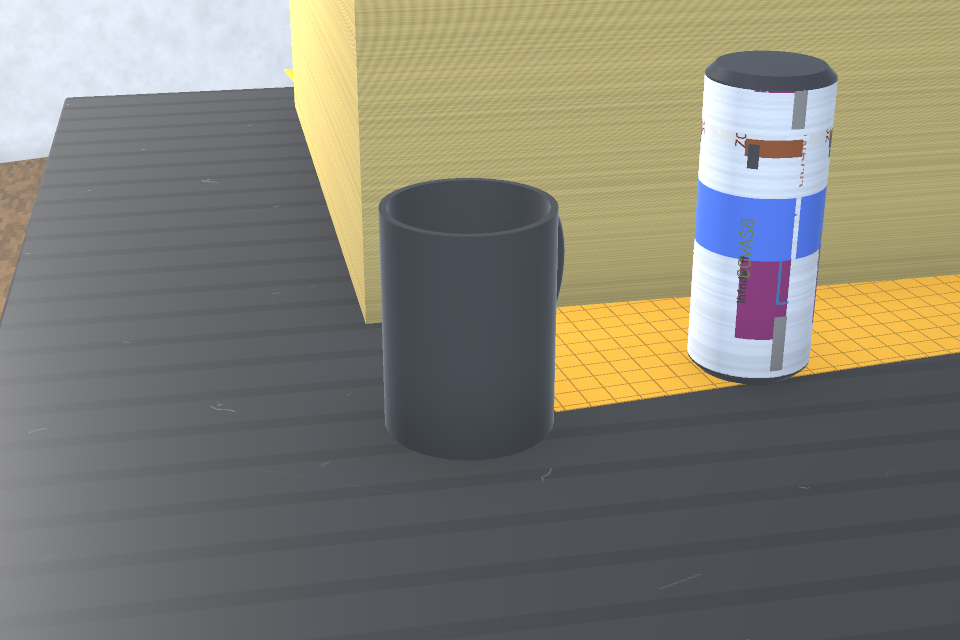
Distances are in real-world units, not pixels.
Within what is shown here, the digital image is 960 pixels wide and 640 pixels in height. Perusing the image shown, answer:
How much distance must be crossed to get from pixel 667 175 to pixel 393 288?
19.0cm

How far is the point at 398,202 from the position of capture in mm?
559

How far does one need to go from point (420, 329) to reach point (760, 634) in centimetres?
16.9

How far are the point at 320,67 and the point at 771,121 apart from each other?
0.320m

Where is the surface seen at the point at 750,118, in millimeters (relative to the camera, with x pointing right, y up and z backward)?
(107, 80, -561)

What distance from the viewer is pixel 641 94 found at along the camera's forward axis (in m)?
0.653

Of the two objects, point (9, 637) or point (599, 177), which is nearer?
point (9, 637)

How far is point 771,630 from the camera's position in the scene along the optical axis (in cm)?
45.0

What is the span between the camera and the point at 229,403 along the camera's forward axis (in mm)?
595

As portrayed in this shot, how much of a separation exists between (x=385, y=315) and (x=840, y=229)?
267 millimetres

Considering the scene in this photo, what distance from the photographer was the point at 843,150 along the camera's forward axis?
685 mm

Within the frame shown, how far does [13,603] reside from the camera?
0.463 meters

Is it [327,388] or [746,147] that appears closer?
[746,147]

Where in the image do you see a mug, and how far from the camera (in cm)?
(469, 315), 52.5 cm

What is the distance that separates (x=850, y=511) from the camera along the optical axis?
0.515m

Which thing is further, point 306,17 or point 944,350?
point 306,17

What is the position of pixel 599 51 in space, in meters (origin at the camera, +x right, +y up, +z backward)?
(0.054, 0.121, -0.641)

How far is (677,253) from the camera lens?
68.9cm
